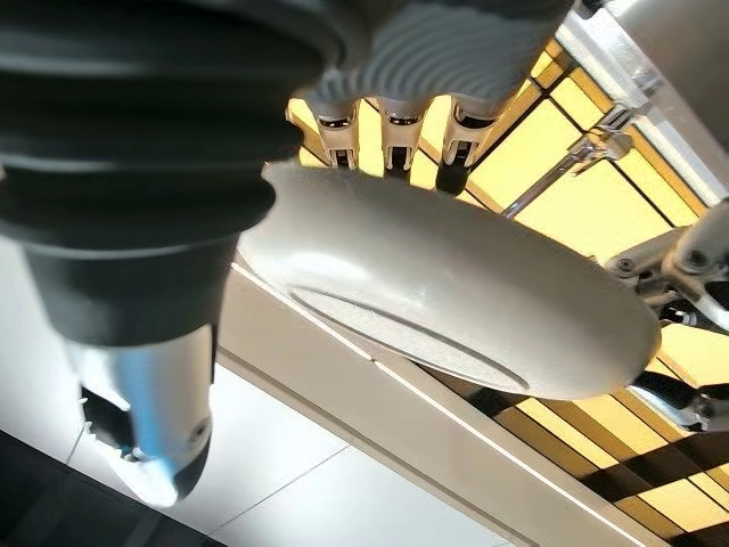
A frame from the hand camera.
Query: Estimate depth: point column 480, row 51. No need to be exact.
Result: Along the camera's viewing axis, point column 480, row 51 is 0.07 m out.
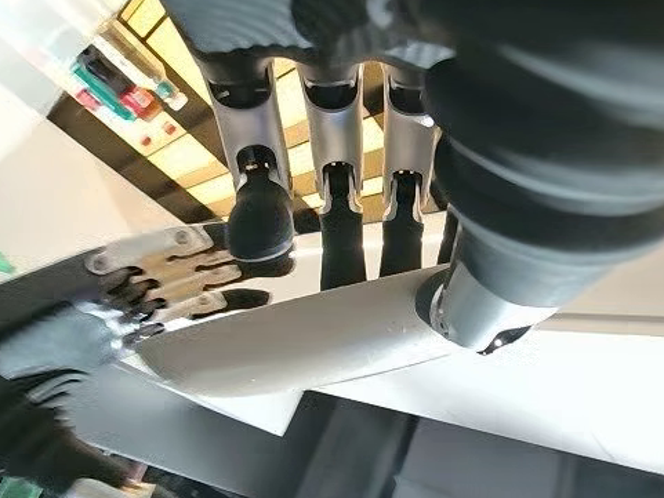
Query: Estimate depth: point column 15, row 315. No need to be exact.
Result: Along the camera's viewing axis, point column 15, row 315 is 0.19 m out.
